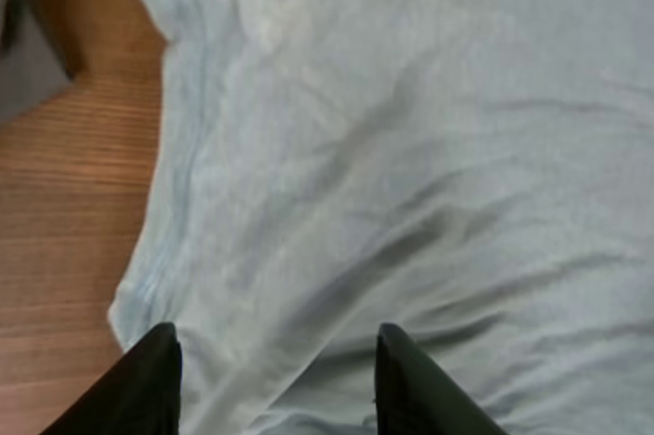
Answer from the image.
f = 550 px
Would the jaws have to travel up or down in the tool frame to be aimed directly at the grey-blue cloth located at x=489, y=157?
down
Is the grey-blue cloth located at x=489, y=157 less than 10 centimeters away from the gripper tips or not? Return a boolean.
false
